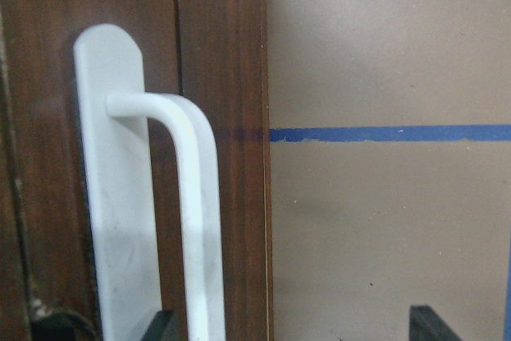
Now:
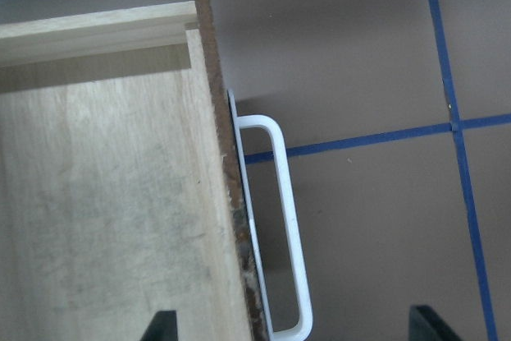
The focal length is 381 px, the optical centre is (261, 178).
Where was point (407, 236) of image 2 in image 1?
out of view
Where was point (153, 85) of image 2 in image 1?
out of view
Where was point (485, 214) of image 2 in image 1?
out of view
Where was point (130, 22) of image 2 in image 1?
out of view
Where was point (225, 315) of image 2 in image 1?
out of view
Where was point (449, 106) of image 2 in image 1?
out of view
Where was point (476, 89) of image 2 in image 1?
out of view
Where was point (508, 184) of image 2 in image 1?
out of view
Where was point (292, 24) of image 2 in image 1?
out of view
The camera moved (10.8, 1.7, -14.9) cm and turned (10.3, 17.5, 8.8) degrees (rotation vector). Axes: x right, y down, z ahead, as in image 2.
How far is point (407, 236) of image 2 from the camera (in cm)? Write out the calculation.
Same point in image 1: out of view, so can't triangulate
Depth ~ 40.2 cm
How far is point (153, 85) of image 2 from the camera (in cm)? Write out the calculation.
Same point in image 1: out of view, so can't triangulate
Depth ~ 29.3 cm
